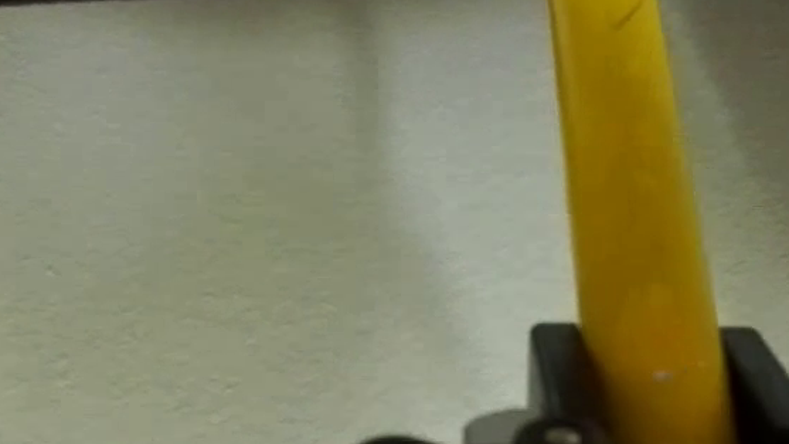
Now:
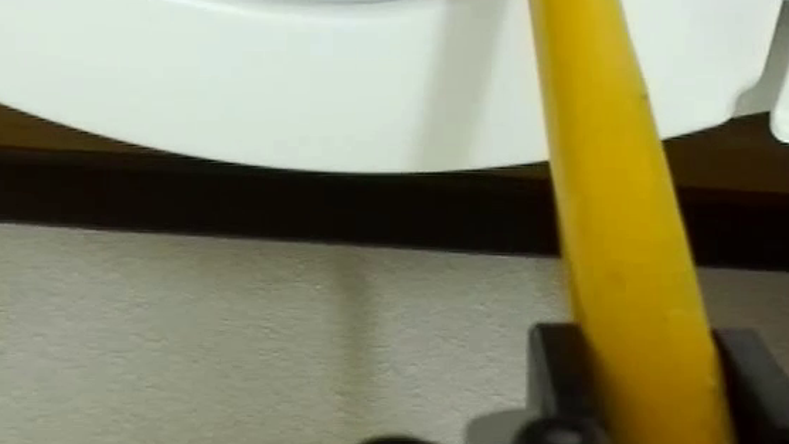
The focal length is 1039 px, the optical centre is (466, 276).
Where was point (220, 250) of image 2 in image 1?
[252, 5]
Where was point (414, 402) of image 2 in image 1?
[471, 132]
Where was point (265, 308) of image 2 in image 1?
[309, 58]
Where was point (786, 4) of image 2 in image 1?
out of view
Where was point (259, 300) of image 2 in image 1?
[302, 50]
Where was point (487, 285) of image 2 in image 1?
[525, 7]
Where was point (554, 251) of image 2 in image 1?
out of view
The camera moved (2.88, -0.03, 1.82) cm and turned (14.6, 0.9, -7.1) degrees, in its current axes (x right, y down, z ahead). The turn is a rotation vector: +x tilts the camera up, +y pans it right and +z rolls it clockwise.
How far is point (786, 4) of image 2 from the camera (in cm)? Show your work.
Match in image 1: out of view, so can't triangulate
Depth ≈ 38.3 cm
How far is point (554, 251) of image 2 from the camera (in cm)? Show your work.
Match in image 1: out of view, so can't triangulate
Depth ≈ 87.3 cm
